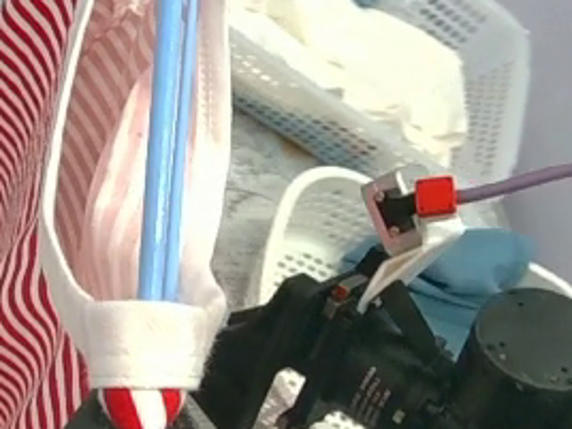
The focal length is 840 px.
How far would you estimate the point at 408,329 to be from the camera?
18.05 inches

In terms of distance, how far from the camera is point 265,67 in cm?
73.7

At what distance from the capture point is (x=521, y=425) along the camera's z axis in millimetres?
394

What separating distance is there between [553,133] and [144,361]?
2.988 ft

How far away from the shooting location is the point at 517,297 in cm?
40.3

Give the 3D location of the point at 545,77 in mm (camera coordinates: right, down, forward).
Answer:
(275, -144, 983)

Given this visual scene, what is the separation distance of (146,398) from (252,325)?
326 mm

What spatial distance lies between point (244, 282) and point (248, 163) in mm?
126

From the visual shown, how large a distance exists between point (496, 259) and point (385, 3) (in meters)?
0.33

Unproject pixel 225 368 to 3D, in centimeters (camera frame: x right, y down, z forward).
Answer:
(-3.3, 8.4, 45.5)

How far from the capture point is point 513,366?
37.7 centimetres

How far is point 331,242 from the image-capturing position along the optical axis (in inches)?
30.88

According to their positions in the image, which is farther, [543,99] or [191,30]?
[543,99]

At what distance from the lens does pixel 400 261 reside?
0.44 meters

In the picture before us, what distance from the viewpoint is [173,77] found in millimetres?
135

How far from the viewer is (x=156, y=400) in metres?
0.12

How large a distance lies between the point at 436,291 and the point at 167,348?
66.4cm

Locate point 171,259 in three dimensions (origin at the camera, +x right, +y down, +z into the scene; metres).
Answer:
(-0.017, 0.007, 0.127)

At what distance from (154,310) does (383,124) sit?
2.275ft
